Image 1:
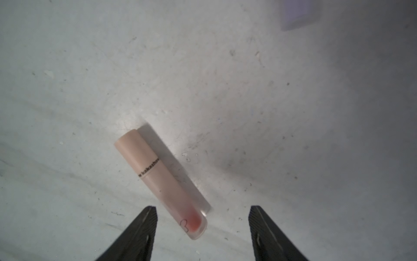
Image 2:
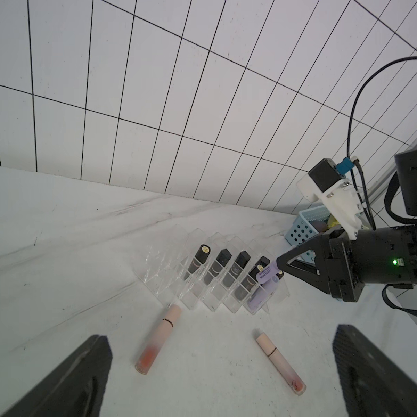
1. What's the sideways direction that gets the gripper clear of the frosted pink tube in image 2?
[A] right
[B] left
[B]
